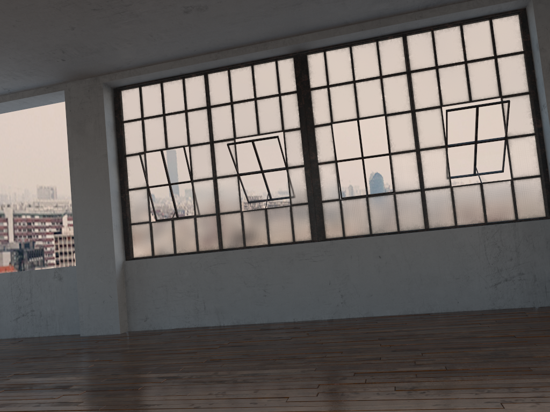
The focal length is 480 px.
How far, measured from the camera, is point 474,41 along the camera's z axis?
5.25 m

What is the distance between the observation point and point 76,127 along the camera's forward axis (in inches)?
241

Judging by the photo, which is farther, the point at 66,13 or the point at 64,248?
the point at 64,248

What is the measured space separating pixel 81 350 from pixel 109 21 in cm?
335

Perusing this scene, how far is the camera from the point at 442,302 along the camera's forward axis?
16.8 feet

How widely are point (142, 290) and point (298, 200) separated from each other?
7.44 ft

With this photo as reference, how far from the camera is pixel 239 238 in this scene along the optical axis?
5.79 m

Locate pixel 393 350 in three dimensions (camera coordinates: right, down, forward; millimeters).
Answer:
(884, 981, 3554)

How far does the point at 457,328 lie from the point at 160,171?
3880 mm

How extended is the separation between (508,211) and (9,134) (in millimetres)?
9264

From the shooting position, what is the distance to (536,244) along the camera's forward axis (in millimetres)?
4938

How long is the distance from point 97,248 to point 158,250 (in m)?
0.75

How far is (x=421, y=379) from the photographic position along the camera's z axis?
9.04 ft

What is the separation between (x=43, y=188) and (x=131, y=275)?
17.1 ft

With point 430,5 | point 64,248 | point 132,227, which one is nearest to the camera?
point 430,5

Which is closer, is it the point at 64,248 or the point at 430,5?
the point at 430,5

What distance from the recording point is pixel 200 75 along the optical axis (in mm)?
6015

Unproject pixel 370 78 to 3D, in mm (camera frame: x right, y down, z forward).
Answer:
(1099, -1630, 5491)

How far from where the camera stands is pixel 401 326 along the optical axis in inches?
178

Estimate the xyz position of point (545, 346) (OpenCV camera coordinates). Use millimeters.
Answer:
(1848, 869, 3254)

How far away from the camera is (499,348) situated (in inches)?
130

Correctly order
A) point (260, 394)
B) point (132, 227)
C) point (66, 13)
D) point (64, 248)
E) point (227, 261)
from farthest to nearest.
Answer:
point (64, 248) → point (132, 227) → point (227, 261) → point (66, 13) → point (260, 394)
